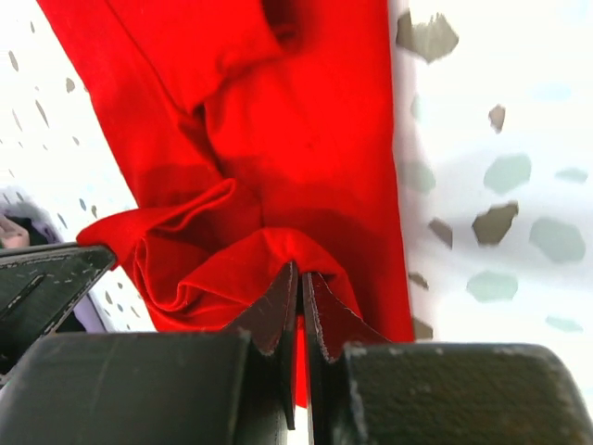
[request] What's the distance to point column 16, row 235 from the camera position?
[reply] The camera is 438 mm from point column 16, row 235.
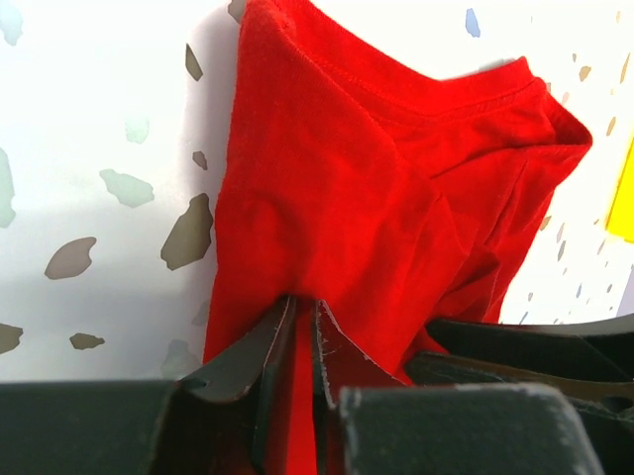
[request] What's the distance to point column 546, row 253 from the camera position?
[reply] The camera is 312 mm from point column 546, row 253.
